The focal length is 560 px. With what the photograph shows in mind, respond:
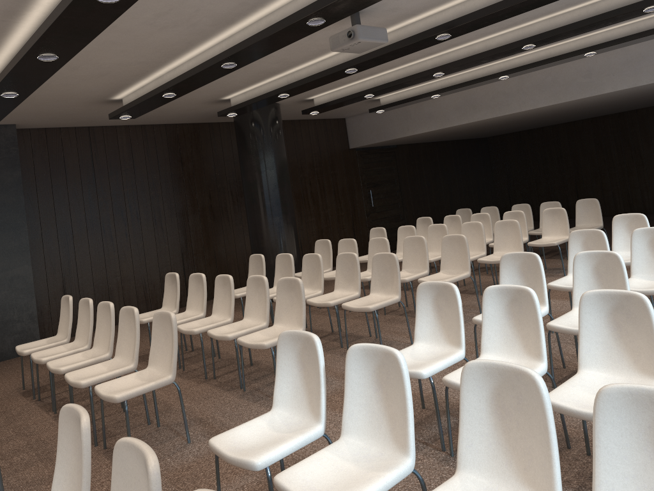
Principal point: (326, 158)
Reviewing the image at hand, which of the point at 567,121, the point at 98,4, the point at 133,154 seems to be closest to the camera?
the point at 98,4

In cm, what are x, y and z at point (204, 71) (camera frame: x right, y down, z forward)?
(-118, -84, 537)

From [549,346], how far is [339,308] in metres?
3.98

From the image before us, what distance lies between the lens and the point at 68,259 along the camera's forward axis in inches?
331

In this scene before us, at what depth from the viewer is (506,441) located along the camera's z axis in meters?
2.09

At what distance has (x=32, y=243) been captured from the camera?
8.14m

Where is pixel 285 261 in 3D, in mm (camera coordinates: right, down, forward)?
(-539, 1324, 7212)

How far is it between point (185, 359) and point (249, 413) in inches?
81.9

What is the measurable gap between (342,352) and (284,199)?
372 centimetres

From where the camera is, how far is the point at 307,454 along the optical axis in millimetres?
3528

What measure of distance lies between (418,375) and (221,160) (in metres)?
7.52

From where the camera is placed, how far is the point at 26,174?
8209 millimetres

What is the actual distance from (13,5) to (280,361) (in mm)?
2913

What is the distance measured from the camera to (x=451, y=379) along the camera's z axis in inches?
125

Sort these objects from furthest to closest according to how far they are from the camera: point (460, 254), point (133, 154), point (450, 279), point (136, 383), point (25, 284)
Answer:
point (133, 154) > point (25, 284) > point (460, 254) > point (450, 279) > point (136, 383)

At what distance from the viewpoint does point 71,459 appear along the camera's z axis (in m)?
2.33

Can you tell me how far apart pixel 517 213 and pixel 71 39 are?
688 cm

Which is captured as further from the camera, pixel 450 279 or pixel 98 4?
pixel 450 279

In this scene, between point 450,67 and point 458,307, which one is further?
point 450,67

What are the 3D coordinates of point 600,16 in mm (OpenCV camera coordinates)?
(2755, -1432, 5648)

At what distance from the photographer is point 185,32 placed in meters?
4.87

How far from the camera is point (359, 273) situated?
6.12 meters
